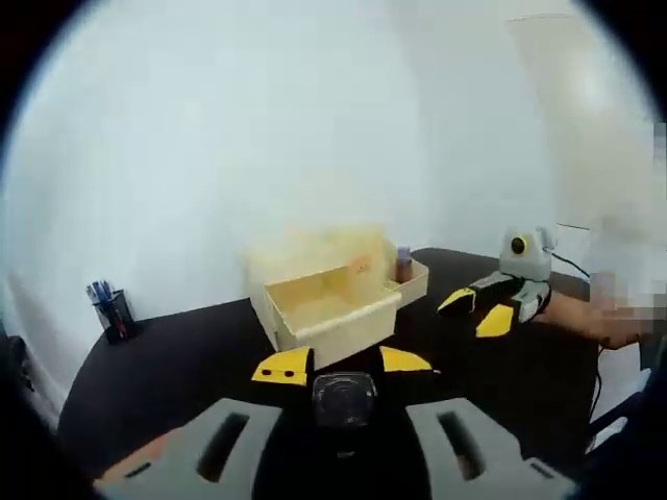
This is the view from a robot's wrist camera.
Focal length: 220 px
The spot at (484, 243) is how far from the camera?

Roughly 68 cm

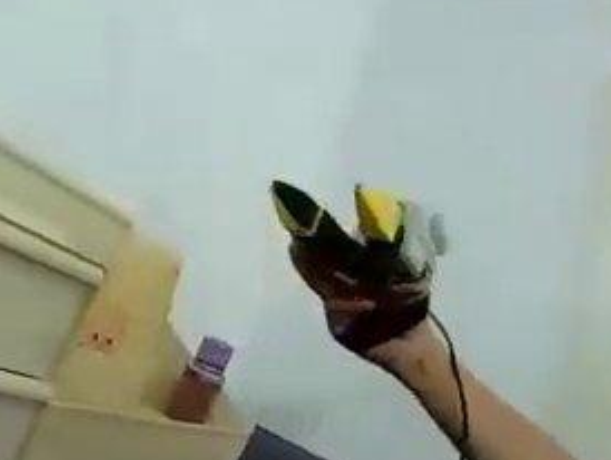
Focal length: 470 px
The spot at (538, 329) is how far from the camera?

Roughly 68 cm

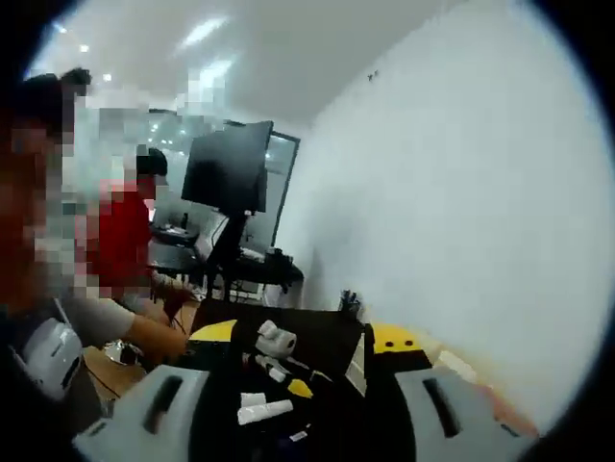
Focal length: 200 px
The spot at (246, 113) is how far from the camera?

Roughly 214 cm

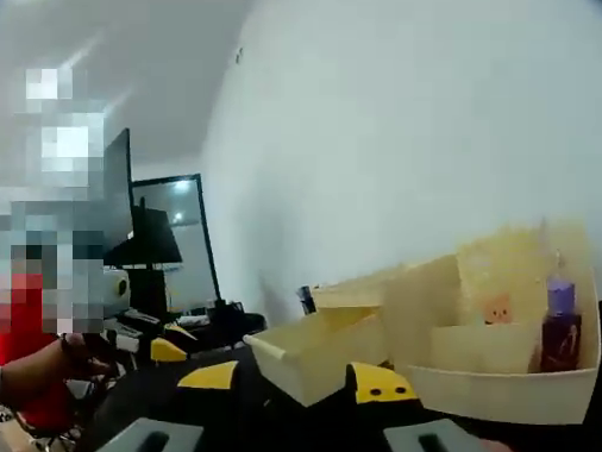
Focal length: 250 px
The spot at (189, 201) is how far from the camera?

Roughly 254 cm

